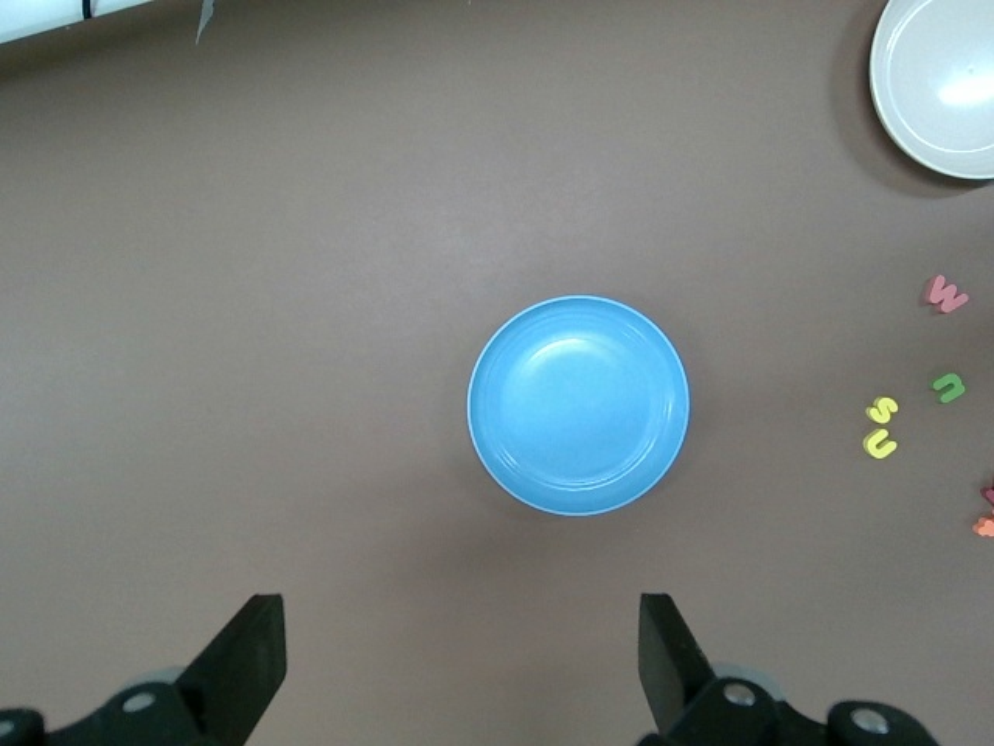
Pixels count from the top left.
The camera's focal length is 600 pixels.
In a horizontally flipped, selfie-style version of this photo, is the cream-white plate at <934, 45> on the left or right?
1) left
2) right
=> 1)
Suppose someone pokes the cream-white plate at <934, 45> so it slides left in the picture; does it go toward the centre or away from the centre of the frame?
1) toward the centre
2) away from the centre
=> 1)
